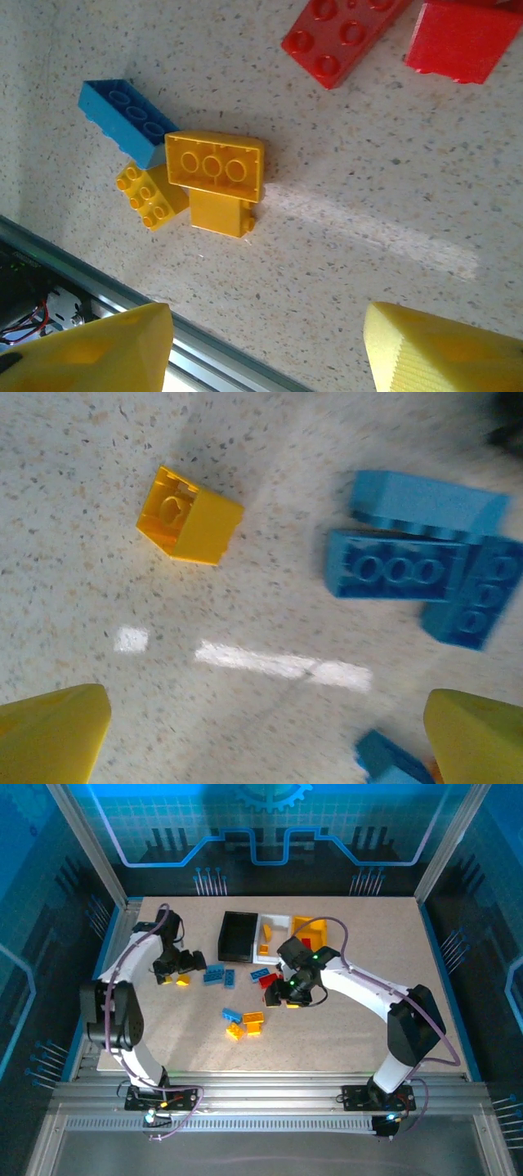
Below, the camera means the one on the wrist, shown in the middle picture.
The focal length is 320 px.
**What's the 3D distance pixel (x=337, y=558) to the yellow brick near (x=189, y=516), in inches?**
~2.9 inches

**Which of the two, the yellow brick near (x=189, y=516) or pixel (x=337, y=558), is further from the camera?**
pixel (x=337, y=558)

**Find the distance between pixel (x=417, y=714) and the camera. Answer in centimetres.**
~22.5 centimetres

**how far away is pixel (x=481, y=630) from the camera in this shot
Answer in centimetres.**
~17.9 centimetres

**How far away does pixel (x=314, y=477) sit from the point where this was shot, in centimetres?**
~15.9 centimetres

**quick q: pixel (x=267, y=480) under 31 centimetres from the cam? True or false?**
true

